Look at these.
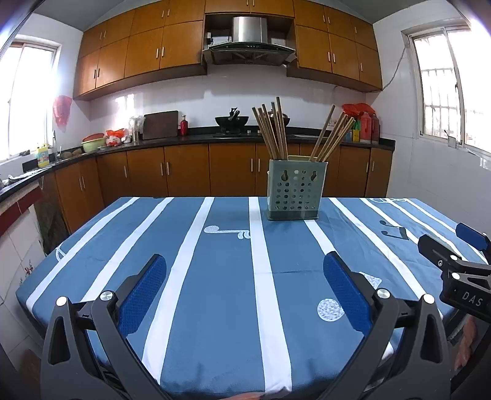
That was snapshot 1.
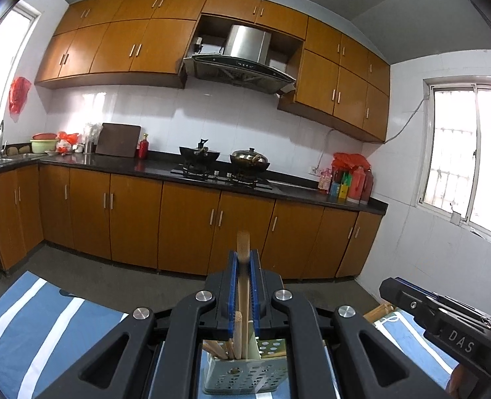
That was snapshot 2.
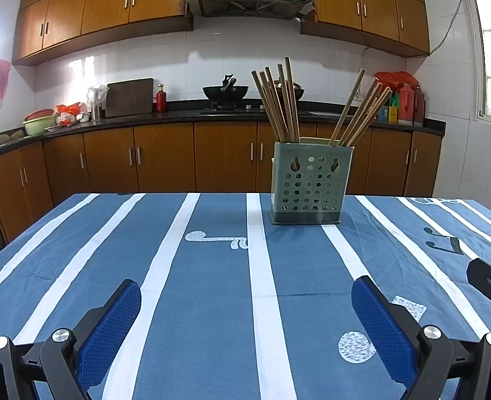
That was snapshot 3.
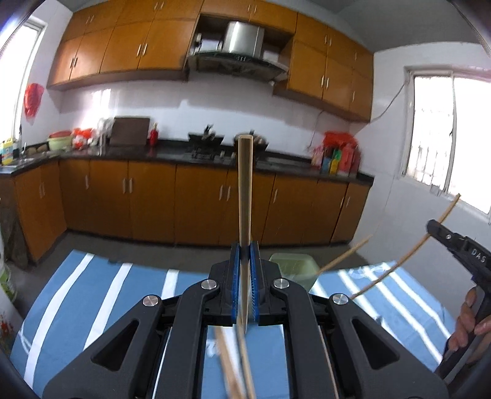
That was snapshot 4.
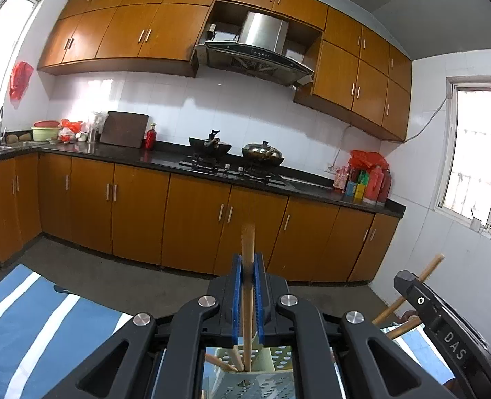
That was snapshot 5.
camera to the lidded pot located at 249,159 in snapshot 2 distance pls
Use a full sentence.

The lidded pot located at 249,159 in snapshot 2 has a depth from the camera of 1478 millimeters.

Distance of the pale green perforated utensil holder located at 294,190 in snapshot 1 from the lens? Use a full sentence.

The range from the camera to the pale green perforated utensil holder located at 294,190 in snapshot 1 is 419 millimeters.

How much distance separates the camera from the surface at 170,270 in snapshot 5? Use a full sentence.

The photo places the surface at 170,270 in snapshot 5 at a depth of 1439 millimeters.

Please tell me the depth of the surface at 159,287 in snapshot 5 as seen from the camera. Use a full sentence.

The surface at 159,287 in snapshot 5 is at a depth of 1227 millimeters.

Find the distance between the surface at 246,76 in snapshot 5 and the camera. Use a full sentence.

The camera sees the surface at 246,76 in snapshot 5 at a depth of 1620 millimeters.

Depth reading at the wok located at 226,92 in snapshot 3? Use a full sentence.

The distance from the camera to the wok located at 226,92 in snapshot 3 is 1541 millimeters.

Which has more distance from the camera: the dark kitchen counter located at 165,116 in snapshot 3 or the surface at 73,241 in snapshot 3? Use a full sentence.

Of the surface at 73,241 in snapshot 3 and the dark kitchen counter located at 165,116 in snapshot 3, the more distant from the viewpoint is the dark kitchen counter located at 165,116 in snapshot 3.

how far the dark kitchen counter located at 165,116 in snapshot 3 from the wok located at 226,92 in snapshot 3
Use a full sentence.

The distance from the dark kitchen counter located at 165,116 in snapshot 3 to the wok located at 226,92 in snapshot 3 is 417 millimeters.

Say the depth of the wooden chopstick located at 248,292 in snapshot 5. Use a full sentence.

Along the camera's viewing axis, the wooden chopstick located at 248,292 in snapshot 5 is 112 millimeters out.

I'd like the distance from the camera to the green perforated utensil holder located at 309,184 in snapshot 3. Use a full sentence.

In camera coordinates, the green perforated utensil holder located at 309,184 in snapshot 3 has a depth of 415 millimeters.

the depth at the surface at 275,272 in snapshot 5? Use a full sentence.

In camera coordinates, the surface at 275,272 in snapshot 5 has a depth of 1502 millimeters.

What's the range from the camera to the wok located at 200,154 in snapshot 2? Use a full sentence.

The wok located at 200,154 in snapshot 2 lies at roughly 1348 millimeters from the camera.

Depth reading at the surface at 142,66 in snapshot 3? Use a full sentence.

Relative to the camera, the surface at 142,66 in snapshot 3 sits at a depth of 1759 millimeters.

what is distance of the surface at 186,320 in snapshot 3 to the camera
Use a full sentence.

The surface at 186,320 in snapshot 3 is at a depth of 232 millimeters.

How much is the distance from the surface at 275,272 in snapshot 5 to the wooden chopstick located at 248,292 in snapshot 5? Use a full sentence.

From the surface at 275,272 in snapshot 5 to the wooden chopstick located at 248,292 in snapshot 5 it is 1488 millimeters.

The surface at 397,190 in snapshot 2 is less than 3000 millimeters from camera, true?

Yes

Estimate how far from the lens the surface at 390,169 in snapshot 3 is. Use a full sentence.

The surface at 390,169 in snapshot 3 is at a depth of 1647 millimeters.

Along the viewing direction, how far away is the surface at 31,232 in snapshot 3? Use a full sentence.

The surface at 31,232 in snapshot 3 appears at a camera distance of 364 millimeters.

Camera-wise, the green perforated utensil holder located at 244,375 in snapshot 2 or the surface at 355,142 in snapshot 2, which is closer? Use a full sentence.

Of the surface at 355,142 in snapshot 2 and the green perforated utensil holder located at 244,375 in snapshot 2, the one nearer the lens is the green perforated utensil holder located at 244,375 in snapshot 2.

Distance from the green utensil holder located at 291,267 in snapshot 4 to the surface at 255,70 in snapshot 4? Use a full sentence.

Between the surface at 255,70 in snapshot 4 and the green utensil holder located at 291,267 in snapshot 4, the distance is 1655 millimeters.

